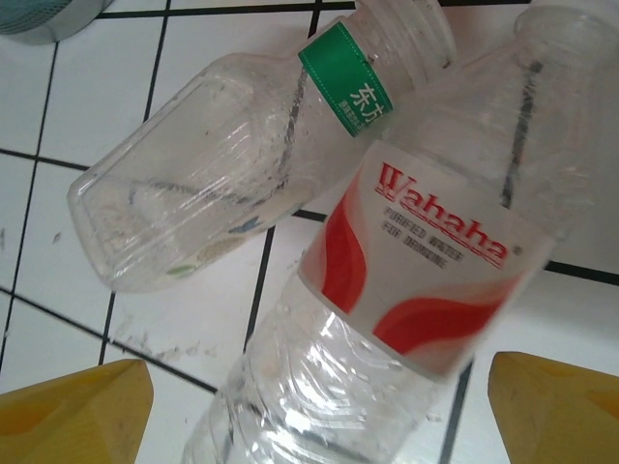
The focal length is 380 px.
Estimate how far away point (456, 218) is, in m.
0.096
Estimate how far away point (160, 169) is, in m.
0.145
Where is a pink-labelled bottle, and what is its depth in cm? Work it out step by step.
Pixel: (471, 183)
Endpoints: (346, 192), (500, 308)
Size in pixels = sqrt((500 - 346)**2 + (308 - 192)**2) = 193 px
Real size ~ 5.1 cm
Depth = focal length * real size / size in pixels = 380 * 5.1 / 193 = 10.0 cm
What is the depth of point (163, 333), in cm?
21.5
